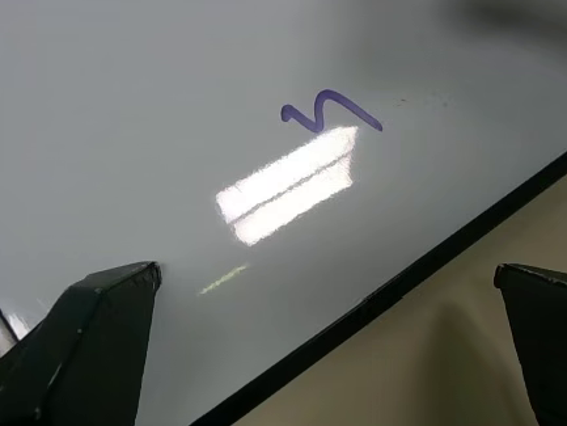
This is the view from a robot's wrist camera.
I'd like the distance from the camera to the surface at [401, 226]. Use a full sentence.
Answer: The picture puts the surface at [401, 226] at a depth of 11.6 centimeters.
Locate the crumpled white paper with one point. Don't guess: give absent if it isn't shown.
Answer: absent
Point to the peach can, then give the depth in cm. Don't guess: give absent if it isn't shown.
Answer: absent
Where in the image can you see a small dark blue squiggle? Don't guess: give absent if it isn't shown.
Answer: [318, 119]
